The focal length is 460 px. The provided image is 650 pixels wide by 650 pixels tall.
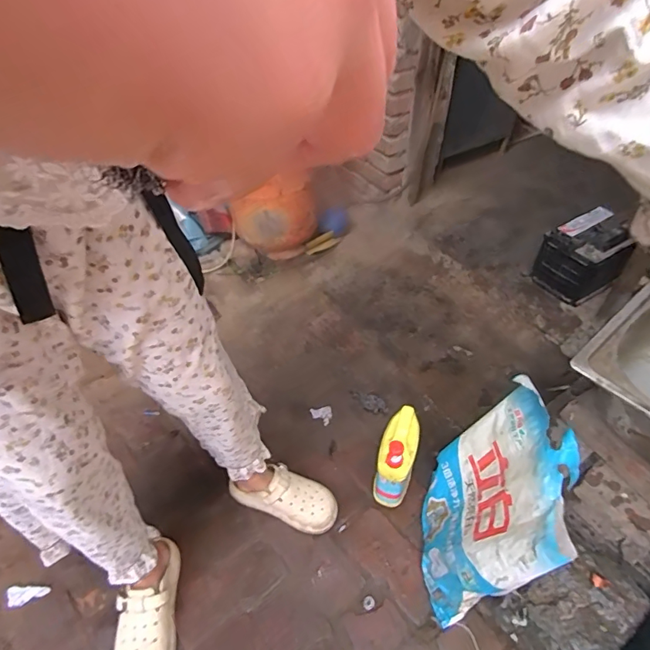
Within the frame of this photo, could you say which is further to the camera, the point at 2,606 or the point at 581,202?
the point at 581,202

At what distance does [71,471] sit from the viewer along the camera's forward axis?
583 mm

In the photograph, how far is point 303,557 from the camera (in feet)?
3.163

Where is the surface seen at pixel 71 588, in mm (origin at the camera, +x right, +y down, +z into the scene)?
(-499, 517, 907)

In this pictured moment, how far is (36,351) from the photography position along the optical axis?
520 millimetres

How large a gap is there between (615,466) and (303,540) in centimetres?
62.5

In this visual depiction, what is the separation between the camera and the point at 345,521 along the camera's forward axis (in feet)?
3.307

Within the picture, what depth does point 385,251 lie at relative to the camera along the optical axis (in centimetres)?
170.4

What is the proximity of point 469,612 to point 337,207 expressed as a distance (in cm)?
125.4

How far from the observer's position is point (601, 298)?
1322 millimetres

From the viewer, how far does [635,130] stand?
24.9 cm

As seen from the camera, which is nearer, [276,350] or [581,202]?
[276,350]

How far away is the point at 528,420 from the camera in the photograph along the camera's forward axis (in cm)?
83.1

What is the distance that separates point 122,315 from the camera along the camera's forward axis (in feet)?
1.838

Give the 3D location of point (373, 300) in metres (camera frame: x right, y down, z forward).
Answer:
(0.164, -0.081, 1.543)

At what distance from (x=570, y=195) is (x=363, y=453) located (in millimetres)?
1328

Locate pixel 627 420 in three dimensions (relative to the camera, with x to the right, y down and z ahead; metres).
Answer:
(0.496, 0.157, 0.756)

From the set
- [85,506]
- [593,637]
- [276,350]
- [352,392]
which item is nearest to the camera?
[85,506]

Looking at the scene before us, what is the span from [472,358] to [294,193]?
0.756 metres

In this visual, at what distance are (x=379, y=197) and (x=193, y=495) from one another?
4.145 feet

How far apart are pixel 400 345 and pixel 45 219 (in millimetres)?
1216

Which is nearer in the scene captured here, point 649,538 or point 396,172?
point 649,538

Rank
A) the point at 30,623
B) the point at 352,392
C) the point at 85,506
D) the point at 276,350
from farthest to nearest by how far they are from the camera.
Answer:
the point at 276,350 → the point at 352,392 → the point at 30,623 → the point at 85,506
